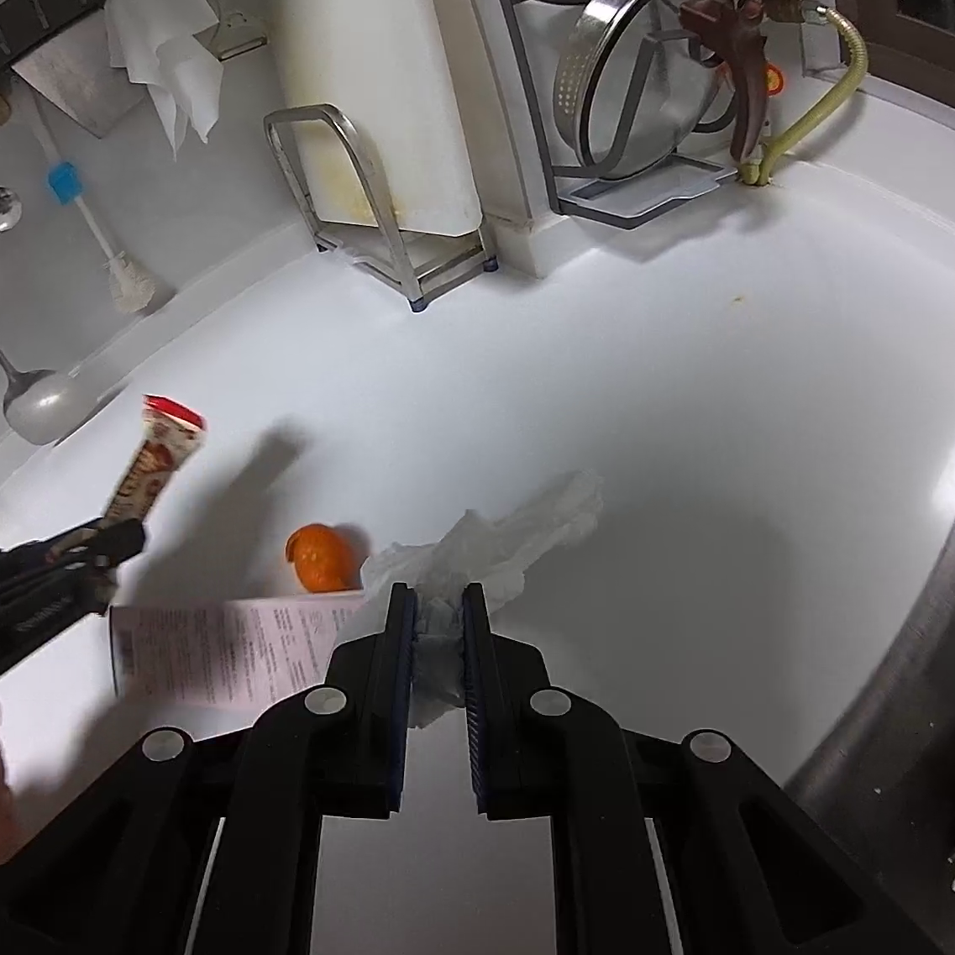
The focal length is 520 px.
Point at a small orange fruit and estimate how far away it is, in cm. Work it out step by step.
Pixel: (326, 564)
Opposite edges: (315, 523), (325, 592)
Size in the image = √((325 - 315)² + (592 - 523)²) = 70 px
Physical size ≈ 3.3 cm
Distance from the camera = focal length · physical size / size in the image = 520 · 3.3 / 70 = 24.5 cm
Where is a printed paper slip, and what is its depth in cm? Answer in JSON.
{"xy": [232, 652], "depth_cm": 22.3}
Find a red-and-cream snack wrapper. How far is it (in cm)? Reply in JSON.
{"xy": [176, 432], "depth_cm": 23.6}
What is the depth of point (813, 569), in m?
0.178
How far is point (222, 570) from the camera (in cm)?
27.2
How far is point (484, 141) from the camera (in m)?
0.304
